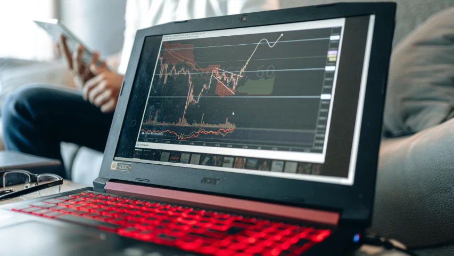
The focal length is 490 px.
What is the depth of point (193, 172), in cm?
65.0
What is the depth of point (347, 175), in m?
0.562
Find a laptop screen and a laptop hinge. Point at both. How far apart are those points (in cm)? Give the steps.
Laptop screen: pixel (252, 101), depth ≈ 64.3 cm
Laptop hinge: pixel (227, 204), depth ≈ 61.3 cm
Gap across the image ≈ 13.3 cm
Depth gap = 64.3 − 61.3 = 3.0 cm
Total distance = √(gap across the image² + depth gap²) = √(13.3² + 3.0²) = 13.6 cm
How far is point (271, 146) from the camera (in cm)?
61.0
